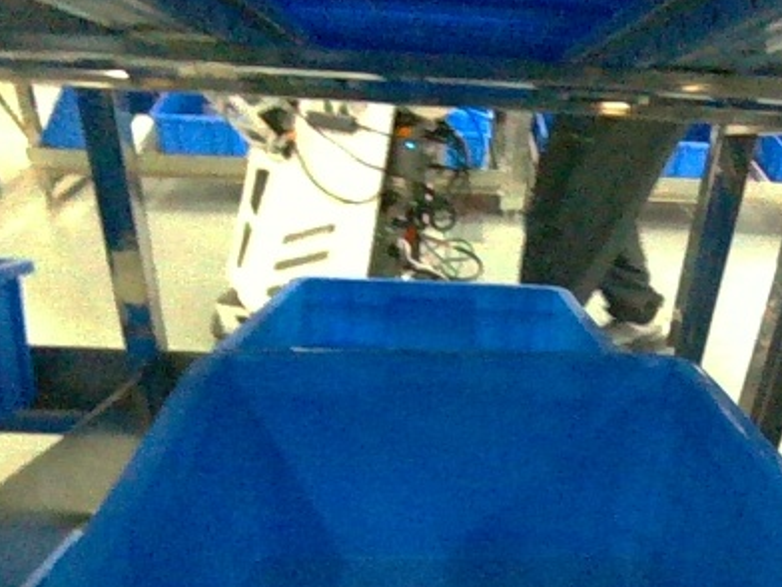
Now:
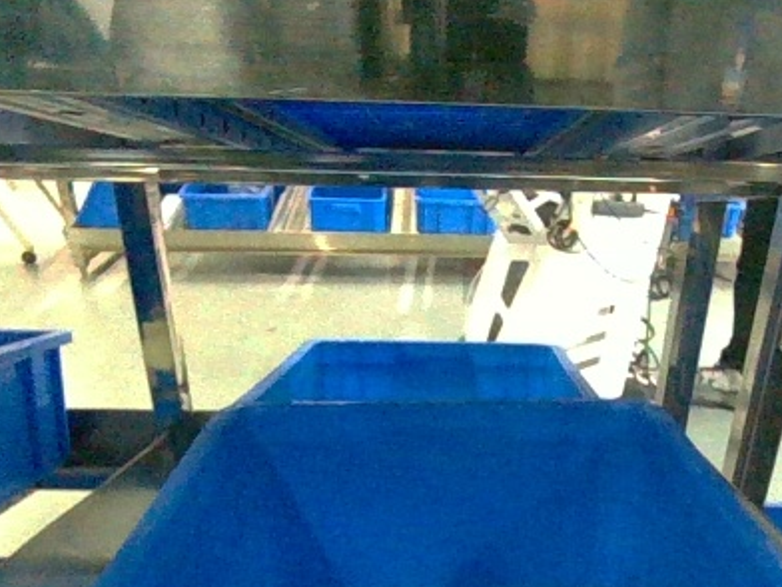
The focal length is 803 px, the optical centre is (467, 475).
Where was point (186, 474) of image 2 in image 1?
[165, 433]
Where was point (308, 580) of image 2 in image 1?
[299, 545]
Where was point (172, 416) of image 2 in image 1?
[147, 356]
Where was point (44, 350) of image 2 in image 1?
[4, 280]
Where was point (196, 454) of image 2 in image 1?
[175, 409]
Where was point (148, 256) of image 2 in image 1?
[118, 180]
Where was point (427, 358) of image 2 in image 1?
[424, 300]
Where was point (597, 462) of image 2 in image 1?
[622, 423]
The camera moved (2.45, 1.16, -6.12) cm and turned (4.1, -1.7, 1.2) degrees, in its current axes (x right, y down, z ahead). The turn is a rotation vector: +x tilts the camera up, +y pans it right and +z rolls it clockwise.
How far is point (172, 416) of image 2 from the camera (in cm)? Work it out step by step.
Same point in image 1: (147, 356)
Lens distortion: small
Corrected for the turn = (147, 356) rotated by (-4.1, 1.7, -1.2) degrees = (175, 422)
Disparity in y = 422 − 416 = 6 px, too small to triangulate
Depth by eye ≈ 104.9 cm
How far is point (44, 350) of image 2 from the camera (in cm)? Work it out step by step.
Same point in image 1: (4, 280)
Lens distortion: small
Corrected for the turn = (4, 280) rotated by (-4.1, 1.7, -1.2) degrees = (38, 352)
Disparity in x = 38 − 44 = -6 px, too small to triangulate
Depth by eye ≈ 98.3 cm
